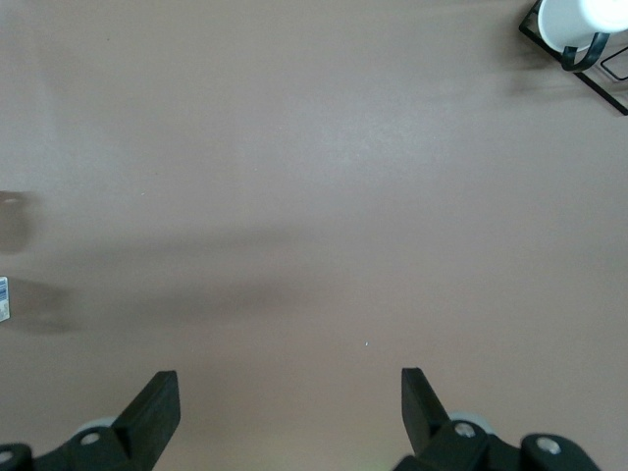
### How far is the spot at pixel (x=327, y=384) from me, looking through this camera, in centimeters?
64.6

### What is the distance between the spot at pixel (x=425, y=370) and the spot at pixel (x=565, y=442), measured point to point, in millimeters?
588

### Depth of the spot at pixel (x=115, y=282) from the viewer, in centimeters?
61.6

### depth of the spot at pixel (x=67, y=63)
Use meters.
0.562

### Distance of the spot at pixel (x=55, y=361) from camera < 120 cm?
yes

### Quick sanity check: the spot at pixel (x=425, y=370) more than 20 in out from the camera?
yes

